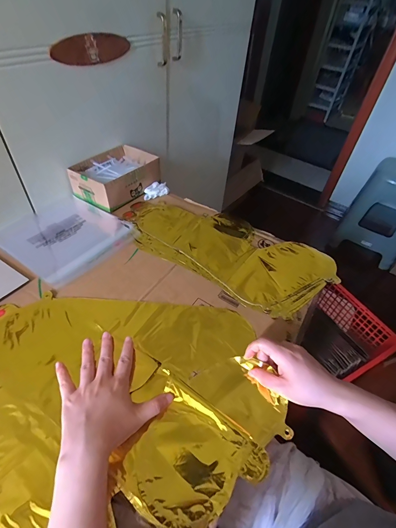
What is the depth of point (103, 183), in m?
0.658
